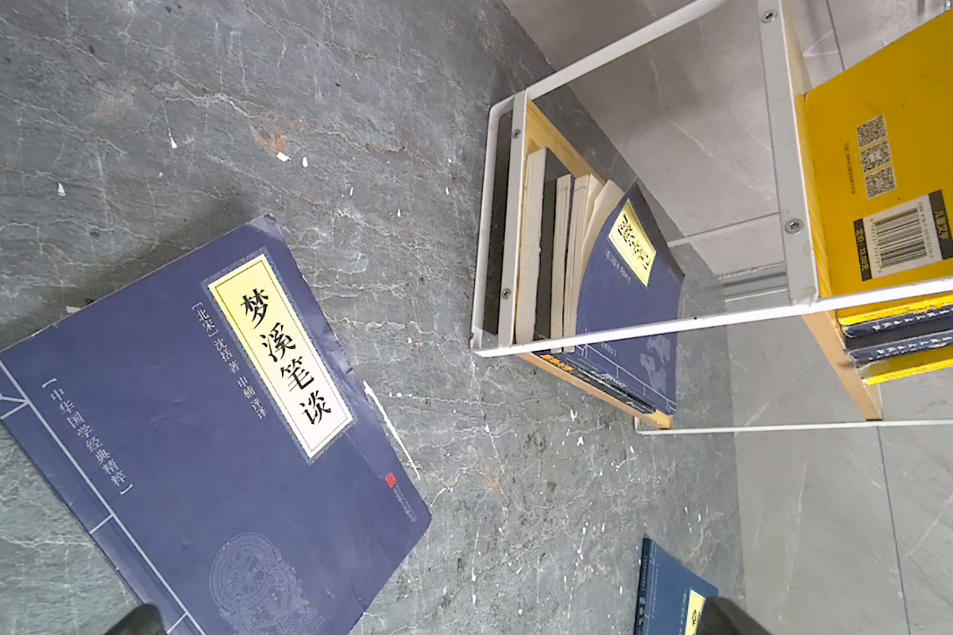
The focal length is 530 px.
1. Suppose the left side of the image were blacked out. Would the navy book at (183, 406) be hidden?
yes
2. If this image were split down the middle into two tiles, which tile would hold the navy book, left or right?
left
